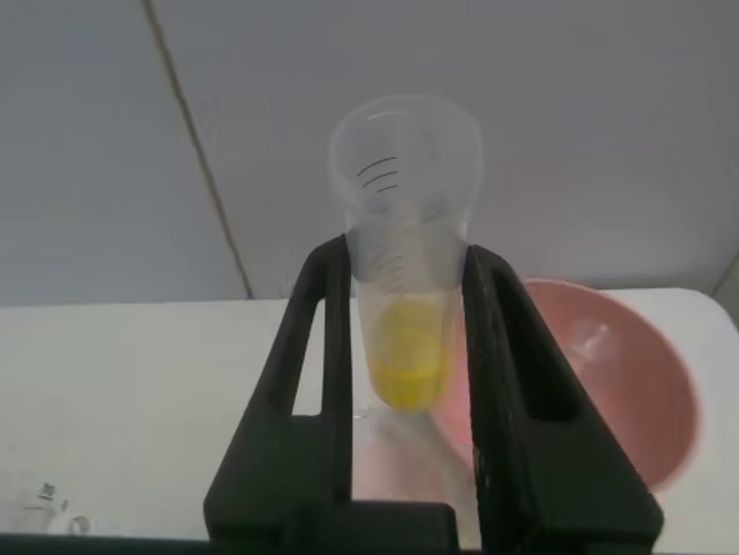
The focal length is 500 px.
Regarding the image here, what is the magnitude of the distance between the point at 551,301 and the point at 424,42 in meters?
0.176

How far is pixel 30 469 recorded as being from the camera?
1.099 feet

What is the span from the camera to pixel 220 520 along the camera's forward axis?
65 mm

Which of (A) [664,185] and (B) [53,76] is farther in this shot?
(A) [664,185]

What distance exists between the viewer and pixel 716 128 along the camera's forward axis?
0.314m

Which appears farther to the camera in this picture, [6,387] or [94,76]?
[6,387]

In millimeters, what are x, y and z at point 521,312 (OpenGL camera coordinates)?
(30, -7, -99)

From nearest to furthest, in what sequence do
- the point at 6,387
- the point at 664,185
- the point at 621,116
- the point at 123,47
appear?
the point at 123,47
the point at 621,116
the point at 664,185
the point at 6,387

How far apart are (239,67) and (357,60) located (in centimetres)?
6.8

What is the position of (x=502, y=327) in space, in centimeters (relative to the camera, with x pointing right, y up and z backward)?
(2.6, -1.0, -9.7)

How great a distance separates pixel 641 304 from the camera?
405 mm

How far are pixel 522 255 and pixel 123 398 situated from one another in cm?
32.4

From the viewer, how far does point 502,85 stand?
29.5cm

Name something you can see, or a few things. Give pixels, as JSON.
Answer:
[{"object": "yellow tube", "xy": [405, 333]}]

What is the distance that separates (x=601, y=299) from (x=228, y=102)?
25.9 centimetres

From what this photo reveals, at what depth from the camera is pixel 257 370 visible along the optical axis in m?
0.381

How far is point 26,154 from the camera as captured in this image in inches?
12.92

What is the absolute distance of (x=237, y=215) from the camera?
366 millimetres
